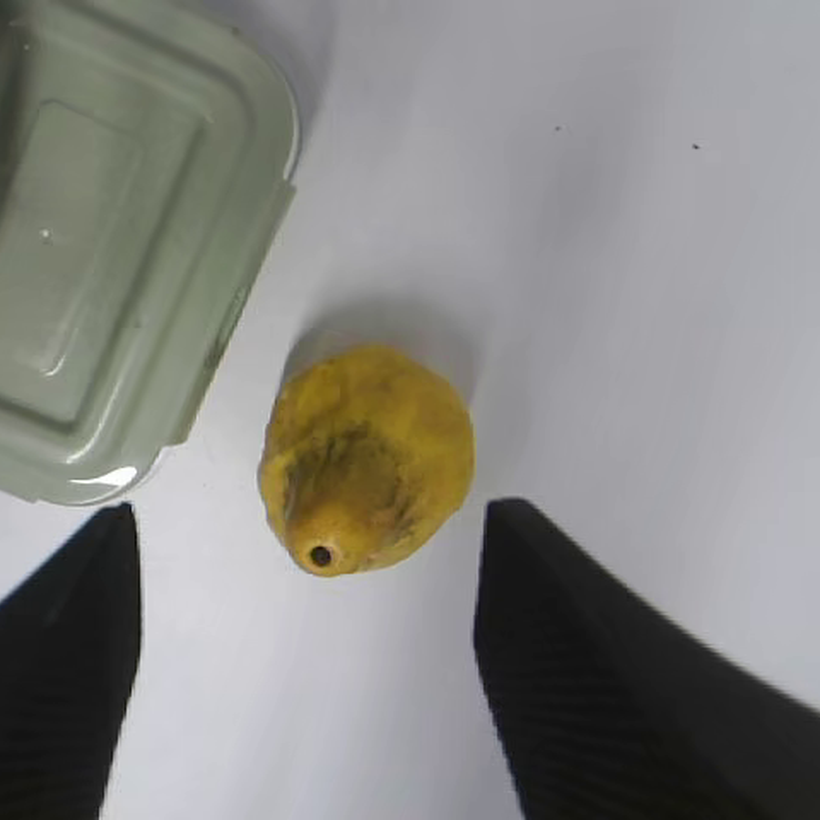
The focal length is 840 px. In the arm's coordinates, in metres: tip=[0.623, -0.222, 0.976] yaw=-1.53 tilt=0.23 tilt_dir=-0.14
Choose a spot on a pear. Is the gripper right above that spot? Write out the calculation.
Pear: pixel (368, 458)
Where the gripper would land: (278, 353)
Offset right in the picture ≈ 0.022 m
Offset up in the picture ≈ -0.019 m
Picture right, in the arm's axes = (cos(yaw), sin(yaw)) = (cos(-1.53), sin(-1.53)) = (0.041, -0.999)
Picture up, in the arm's axes = (-sin(yaw), cos(yaw)) = (0.999, 0.041)
Move = offset right × picture right + offset up × picture up = 0.022 × (0.041, -0.999) + (-0.019) × (0.999, 0.041) = (-0.018, -0.023) m
New position = tip + move = (0.623, -0.222) + (-0.018, -0.023) = (0.605, -0.245) m
Length of the move = √((-0.018)² + (-0.023)²) = 0.029 m
Lined up (within 0.02 m)? 0.029 ≥ 0.02, so no
